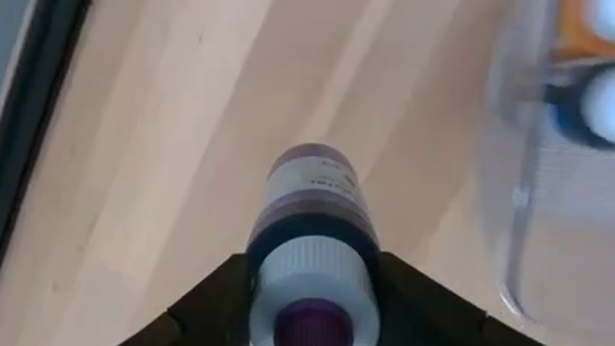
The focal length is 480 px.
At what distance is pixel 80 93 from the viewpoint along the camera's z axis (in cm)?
28.5

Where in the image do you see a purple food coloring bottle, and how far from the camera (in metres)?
(307, 198), 0.116 metres

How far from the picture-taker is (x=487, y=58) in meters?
0.27

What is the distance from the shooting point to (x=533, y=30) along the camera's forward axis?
26.4 centimetres

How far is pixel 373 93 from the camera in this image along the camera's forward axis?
274 mm

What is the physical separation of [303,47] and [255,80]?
32 millimetres

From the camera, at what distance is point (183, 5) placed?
27.4 cm

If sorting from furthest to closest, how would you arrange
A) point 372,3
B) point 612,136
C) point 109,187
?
point 109,187
point 372,3
point 612,136

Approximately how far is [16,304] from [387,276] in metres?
0.31

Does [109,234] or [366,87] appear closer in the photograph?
[366,87]

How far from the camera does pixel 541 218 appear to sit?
278mm

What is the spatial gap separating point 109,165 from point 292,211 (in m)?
0.22

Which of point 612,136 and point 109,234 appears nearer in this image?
point 612,136

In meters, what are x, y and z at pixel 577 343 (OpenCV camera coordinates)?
(0.157, 0.100, 0.286)

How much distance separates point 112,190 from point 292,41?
0.470 ft

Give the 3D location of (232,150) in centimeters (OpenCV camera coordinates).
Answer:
(-4.5, -1.3, 28.4)

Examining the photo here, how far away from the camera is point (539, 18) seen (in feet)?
0.86

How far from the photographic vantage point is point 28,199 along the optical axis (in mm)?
296
